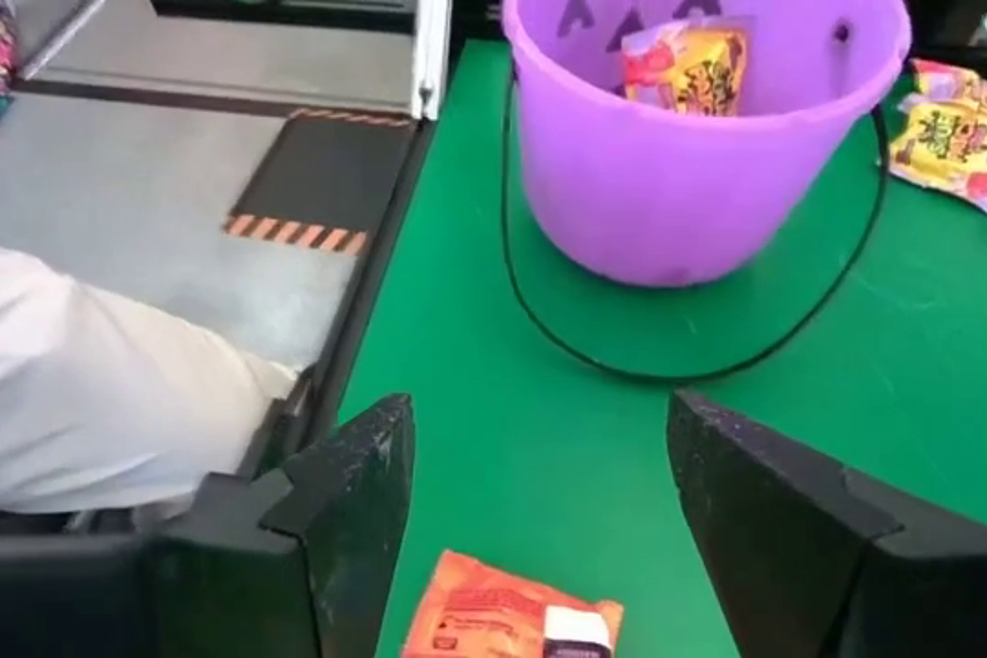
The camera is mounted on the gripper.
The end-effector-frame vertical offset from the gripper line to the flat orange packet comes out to 128 millimetres down.
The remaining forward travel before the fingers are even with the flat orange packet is 79 millimetres.
